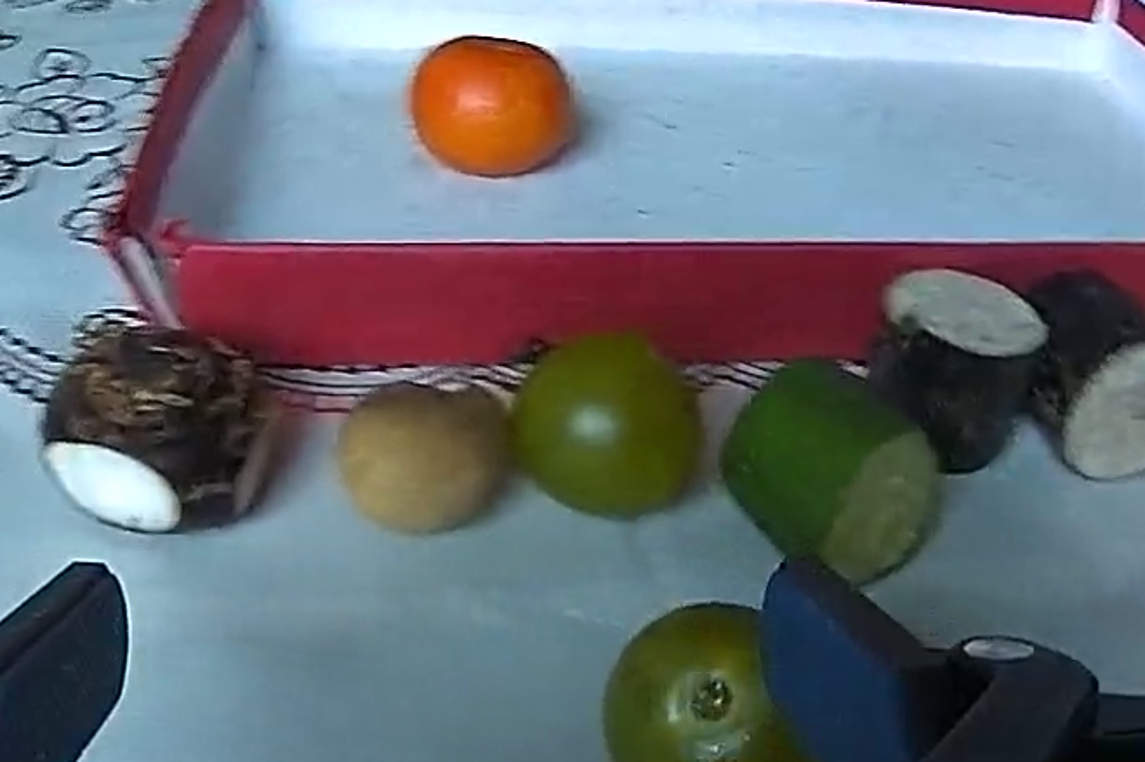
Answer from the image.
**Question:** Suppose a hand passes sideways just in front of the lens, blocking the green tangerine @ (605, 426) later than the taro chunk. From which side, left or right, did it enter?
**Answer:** left

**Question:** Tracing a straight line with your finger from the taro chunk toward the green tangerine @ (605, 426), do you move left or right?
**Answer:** right

